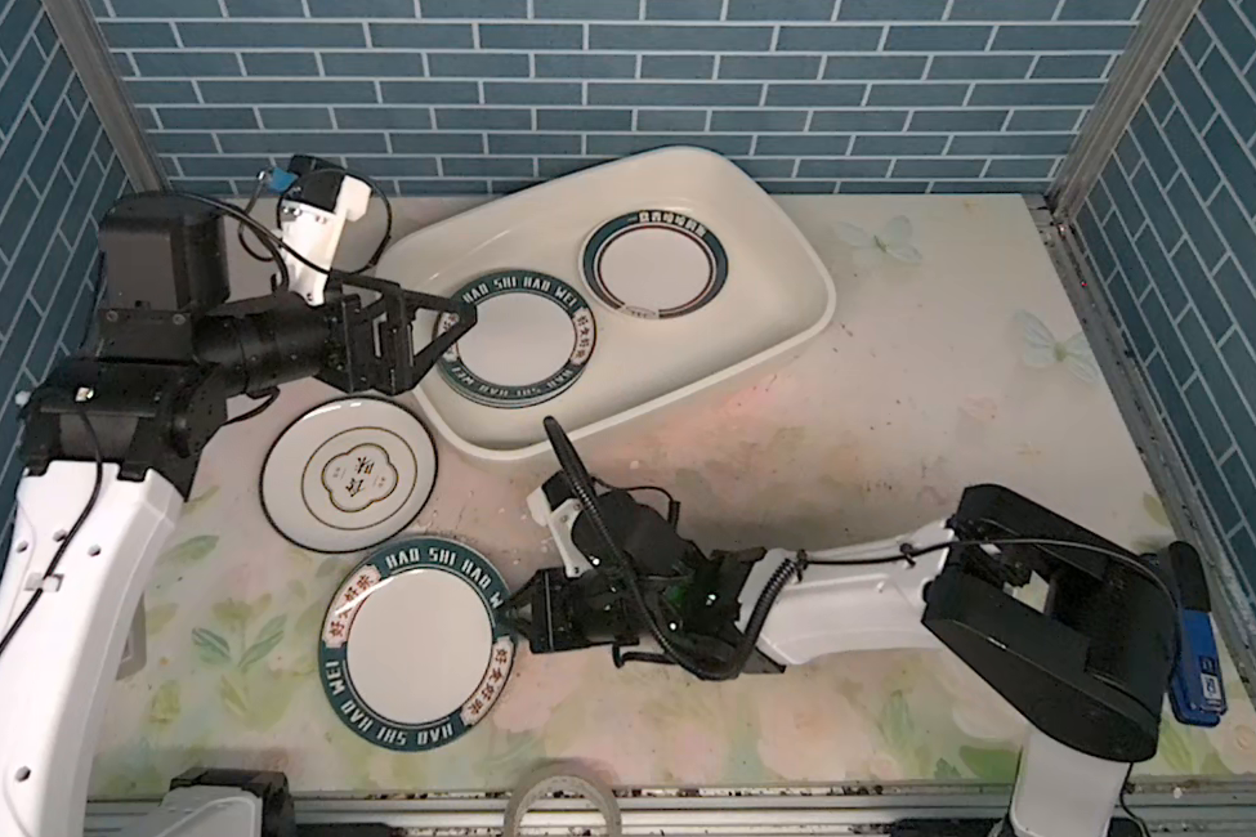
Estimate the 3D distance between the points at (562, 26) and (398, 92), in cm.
21.6
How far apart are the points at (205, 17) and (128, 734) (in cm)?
73.1
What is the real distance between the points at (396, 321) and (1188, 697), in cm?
76.9
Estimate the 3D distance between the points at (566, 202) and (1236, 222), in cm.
70.0
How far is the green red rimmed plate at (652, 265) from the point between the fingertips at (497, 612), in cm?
47.4
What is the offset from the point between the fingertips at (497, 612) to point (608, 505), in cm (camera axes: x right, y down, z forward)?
9.6, -12.7, -13.2
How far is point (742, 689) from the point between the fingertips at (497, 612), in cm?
23.1
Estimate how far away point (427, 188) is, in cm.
124.3
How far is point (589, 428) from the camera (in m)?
0.918
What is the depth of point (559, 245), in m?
1.150
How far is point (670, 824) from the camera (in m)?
0.790
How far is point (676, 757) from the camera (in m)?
0.812
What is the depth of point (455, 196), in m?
1.238
